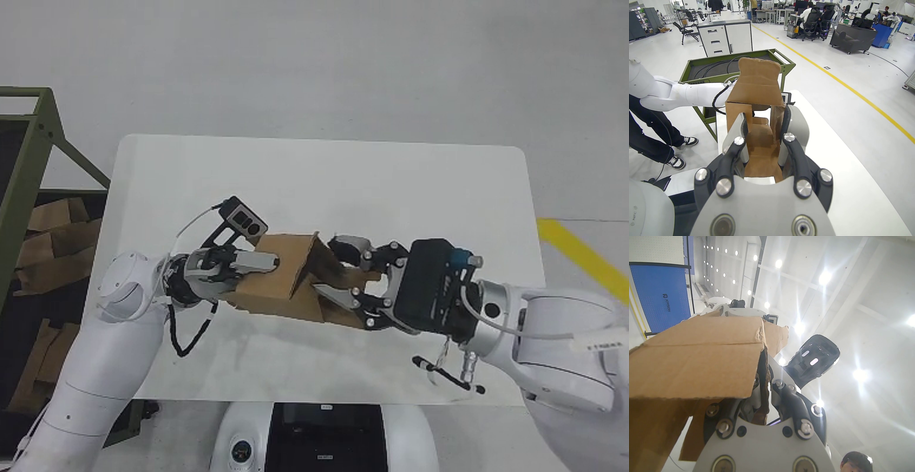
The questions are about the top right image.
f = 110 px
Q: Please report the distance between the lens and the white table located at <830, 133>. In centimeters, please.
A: 54.5 cm.
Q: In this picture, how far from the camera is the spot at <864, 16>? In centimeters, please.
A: 236.1 cm.
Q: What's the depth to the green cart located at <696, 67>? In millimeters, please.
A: 826 mm.
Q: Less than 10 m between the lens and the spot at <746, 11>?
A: Yes.
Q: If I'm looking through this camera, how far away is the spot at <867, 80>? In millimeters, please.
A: 2010 mm.
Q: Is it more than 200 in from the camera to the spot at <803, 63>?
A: No.
